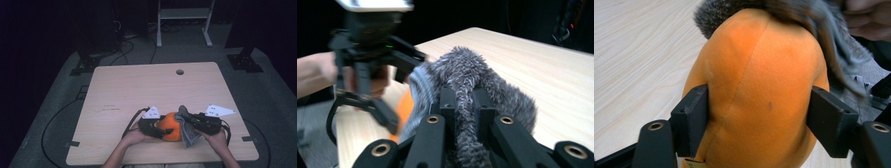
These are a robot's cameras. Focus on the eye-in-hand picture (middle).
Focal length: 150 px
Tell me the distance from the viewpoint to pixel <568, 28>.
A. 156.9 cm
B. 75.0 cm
A

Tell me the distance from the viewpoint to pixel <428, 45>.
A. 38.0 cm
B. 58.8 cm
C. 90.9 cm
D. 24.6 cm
B

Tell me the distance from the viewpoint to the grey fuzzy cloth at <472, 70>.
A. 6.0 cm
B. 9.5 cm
B

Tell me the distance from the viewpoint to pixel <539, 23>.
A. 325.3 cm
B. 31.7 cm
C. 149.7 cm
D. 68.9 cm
C

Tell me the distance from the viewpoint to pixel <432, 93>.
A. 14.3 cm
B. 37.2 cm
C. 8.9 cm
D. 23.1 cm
C

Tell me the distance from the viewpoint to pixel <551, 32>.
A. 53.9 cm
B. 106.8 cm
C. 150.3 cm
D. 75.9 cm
C

